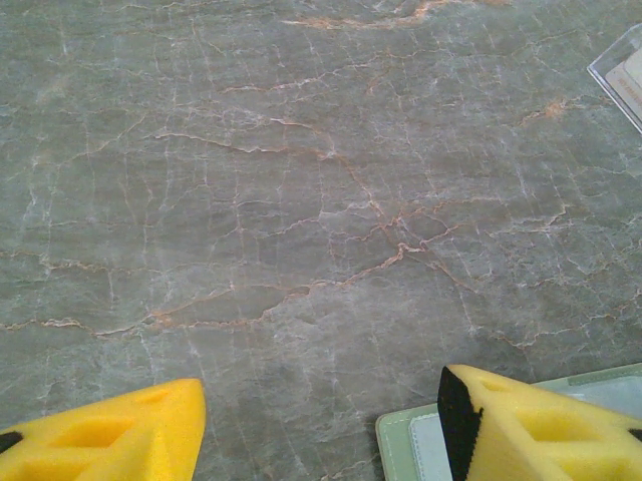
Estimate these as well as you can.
With the spot at pixel (278, 369) as zero, what's the depth of the spot at pixel (526, 256)? Answer: roughly 0.037m
Let me check the distance from the spot at pixel (228, 309) to the spot at pixel (413, 436). Answer: roughly 0.099m
quick check: the spot at pixel (413, 436) or the spot at pixel (446, 226) closer to cam? Answer: the spot at pixel (413, 436)
